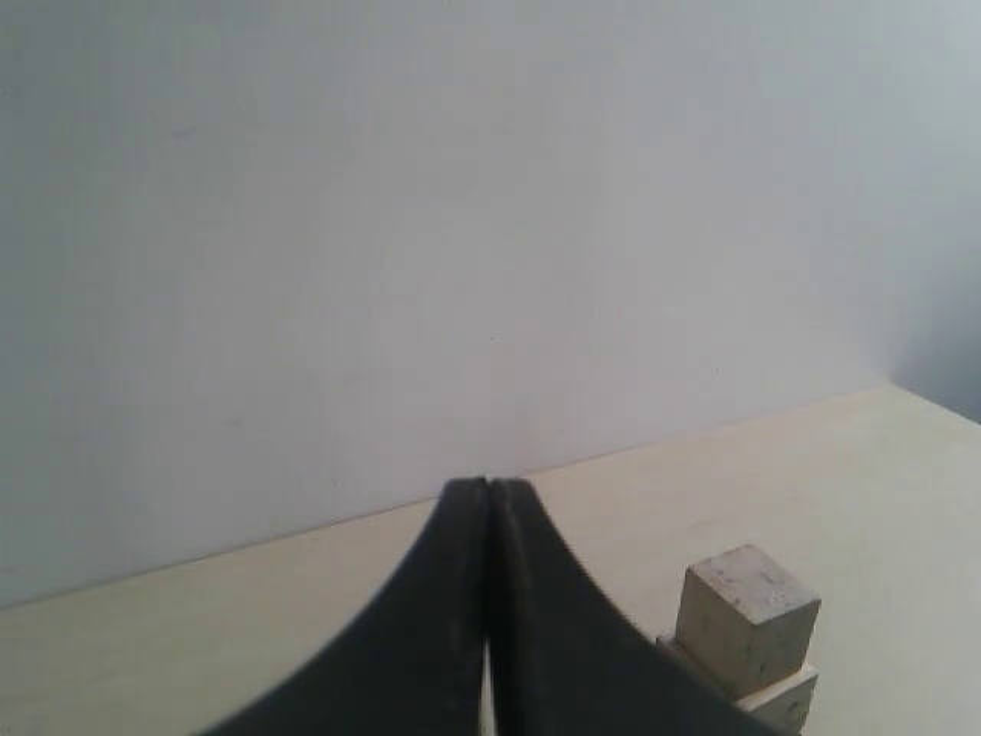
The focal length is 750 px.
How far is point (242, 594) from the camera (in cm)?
61.7
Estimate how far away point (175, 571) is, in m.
0.637
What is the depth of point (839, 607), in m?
0.642
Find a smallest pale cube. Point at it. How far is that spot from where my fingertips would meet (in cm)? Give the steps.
Where the fingertips would meet: at (498, 535), depth ≈ 12.0 cm
Smallest pale cube: at (747, 614), depth ≈ 30.1 cm
Forward = object depth - fingertip depth = 30.1 - 12.0 = 18.1 cm
Right of the fingertips ≈ 10.1 cm
Down from the fingertips ≈ 7.9 cm
Total distance = √(forward² + right² + down²) = √(18.1² + 10.1² + 7.9²) = 22.2 cm
